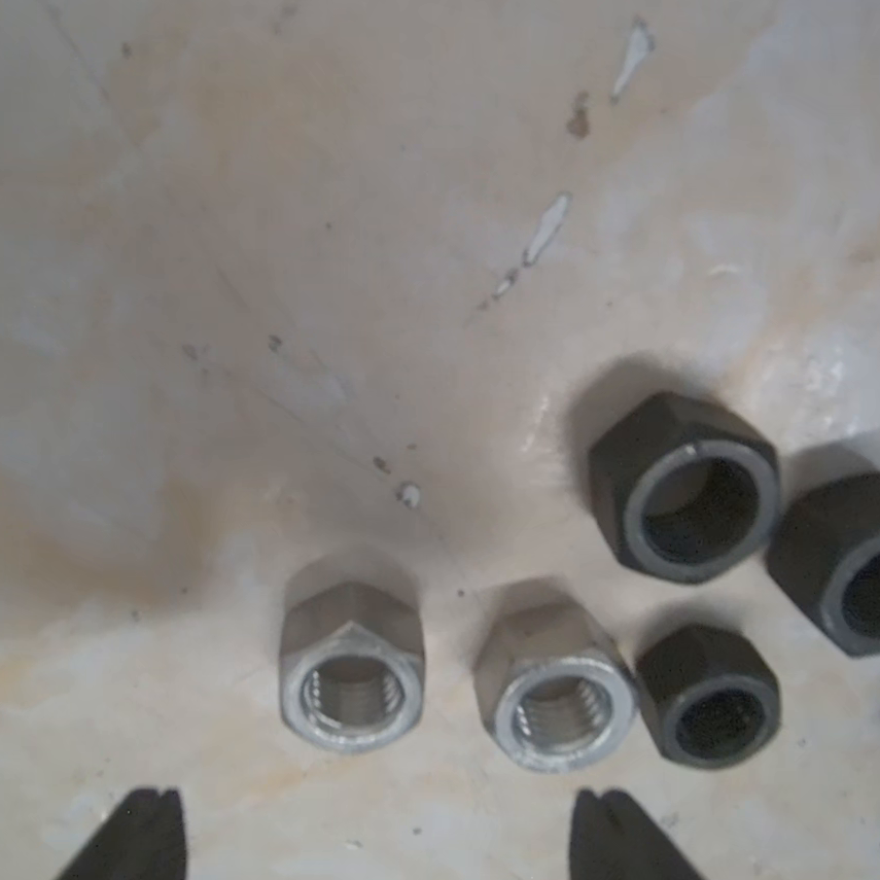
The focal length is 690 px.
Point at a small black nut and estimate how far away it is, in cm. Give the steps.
Location: (707, 682)
Edge pixels: (647, 723), (770, 669)
Size in the image = √((770 - 647)² + (723 - 669)²) = 134 px
True size ≈ 2.2 cm
Depth = focal length · true size / size in the image = 690 · 2.2 / 134 = 11.3 cm
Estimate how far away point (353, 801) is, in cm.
13.7
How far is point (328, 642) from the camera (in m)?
0.11
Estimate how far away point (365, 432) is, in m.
0.11
